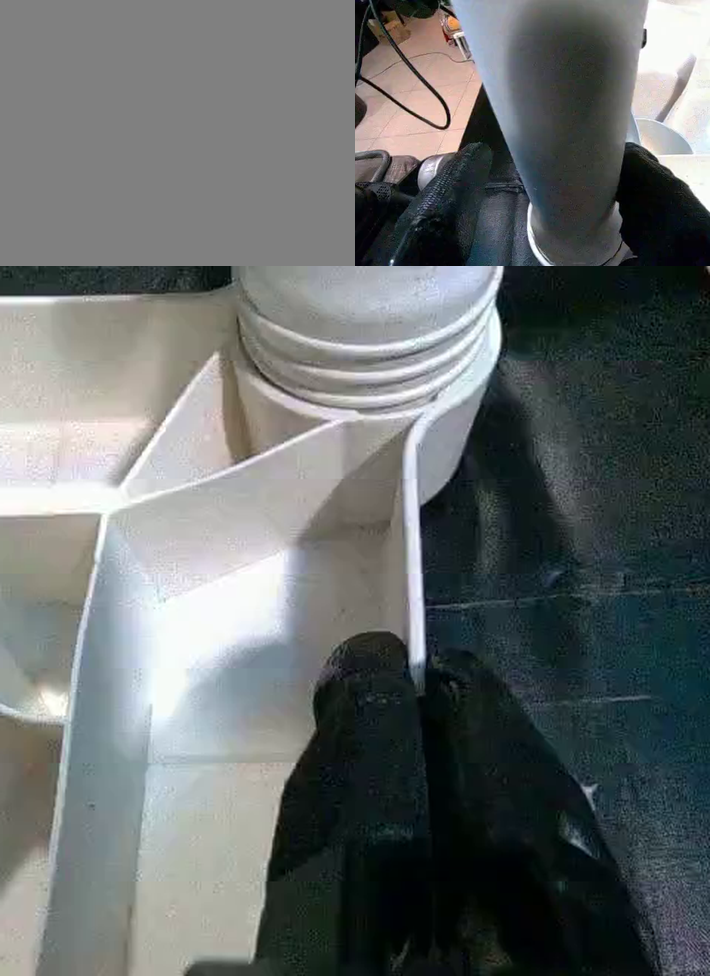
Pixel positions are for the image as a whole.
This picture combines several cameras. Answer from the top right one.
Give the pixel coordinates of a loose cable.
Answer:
(398, 103)

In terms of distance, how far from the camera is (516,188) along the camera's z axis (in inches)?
10.37
